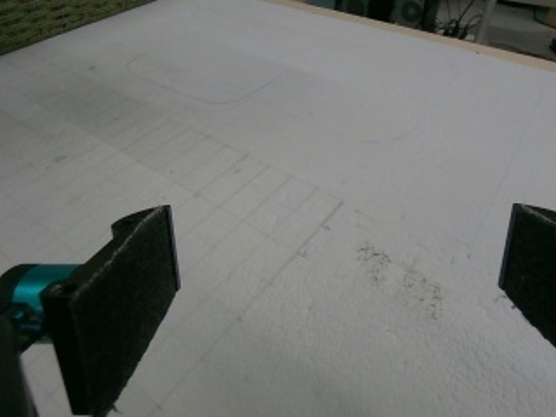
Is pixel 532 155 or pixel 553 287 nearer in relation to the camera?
pixel 553 287

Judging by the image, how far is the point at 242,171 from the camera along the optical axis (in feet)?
0.83

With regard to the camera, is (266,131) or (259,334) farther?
(266,131)

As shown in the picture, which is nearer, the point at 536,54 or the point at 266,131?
the point at 266,131

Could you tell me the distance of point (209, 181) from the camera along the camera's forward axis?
0.25 m

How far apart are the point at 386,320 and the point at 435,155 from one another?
135mm

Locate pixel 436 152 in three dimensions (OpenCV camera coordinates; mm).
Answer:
(112, -40, 259)

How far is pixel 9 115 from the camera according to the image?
31.6 cm

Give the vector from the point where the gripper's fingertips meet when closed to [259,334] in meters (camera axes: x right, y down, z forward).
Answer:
(-0.023, 0.051, 0.060)

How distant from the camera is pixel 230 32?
423 millimetres

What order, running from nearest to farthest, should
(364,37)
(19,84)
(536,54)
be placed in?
(19,84), (364,37), (536,54)

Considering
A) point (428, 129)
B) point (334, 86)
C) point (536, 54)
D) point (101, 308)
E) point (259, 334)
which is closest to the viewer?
point (101, 308)

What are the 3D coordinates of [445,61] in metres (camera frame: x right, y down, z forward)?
(0.162, -0.142, 0.355)

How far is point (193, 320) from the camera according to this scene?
0.18 metres

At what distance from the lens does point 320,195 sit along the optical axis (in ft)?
0.77

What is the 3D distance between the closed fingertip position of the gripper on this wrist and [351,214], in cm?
11.4

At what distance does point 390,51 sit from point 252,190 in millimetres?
237

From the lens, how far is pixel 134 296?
3.10 inches

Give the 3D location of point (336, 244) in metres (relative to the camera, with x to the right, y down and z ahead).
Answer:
(0.032, 0.020, 0.206)

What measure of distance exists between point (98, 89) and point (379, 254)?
28.7 centimetres

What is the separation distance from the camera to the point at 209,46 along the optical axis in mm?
397

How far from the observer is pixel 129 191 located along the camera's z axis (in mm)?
244

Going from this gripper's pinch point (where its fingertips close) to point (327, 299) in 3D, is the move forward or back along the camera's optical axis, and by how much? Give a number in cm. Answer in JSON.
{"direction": "forward", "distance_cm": 7.1}

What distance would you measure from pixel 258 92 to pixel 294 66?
5.7 centimetres

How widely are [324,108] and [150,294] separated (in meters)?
0.25

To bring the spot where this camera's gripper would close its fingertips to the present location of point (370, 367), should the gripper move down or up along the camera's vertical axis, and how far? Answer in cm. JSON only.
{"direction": "down", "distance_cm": 6.1}

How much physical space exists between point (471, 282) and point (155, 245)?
16.1 centimetres
